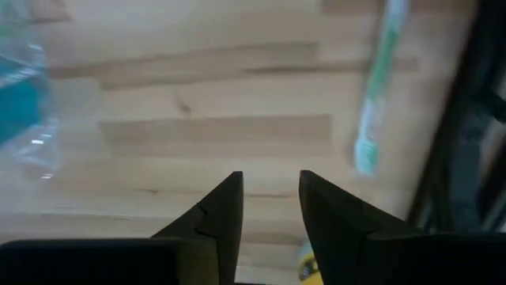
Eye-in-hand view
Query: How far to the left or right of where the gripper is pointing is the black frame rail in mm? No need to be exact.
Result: 147 to the right
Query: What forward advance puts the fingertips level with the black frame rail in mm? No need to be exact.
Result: 68
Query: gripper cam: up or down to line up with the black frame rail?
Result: down
